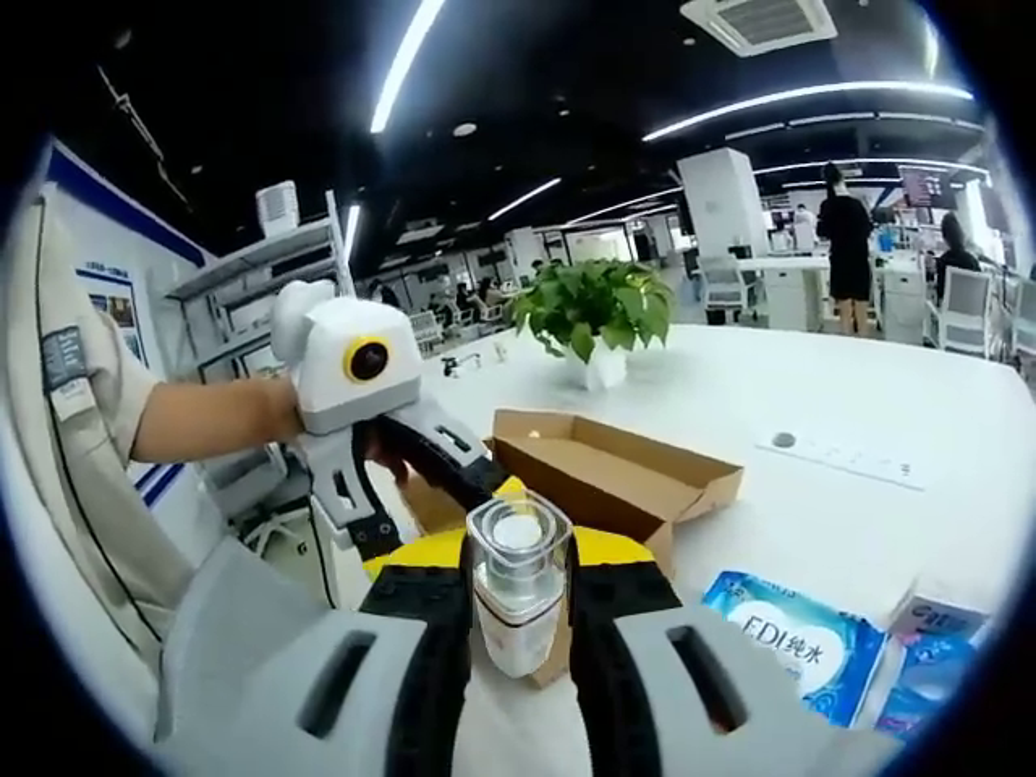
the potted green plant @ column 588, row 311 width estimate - 24.0 centimetres
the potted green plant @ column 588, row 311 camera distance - 67.1 centimetres
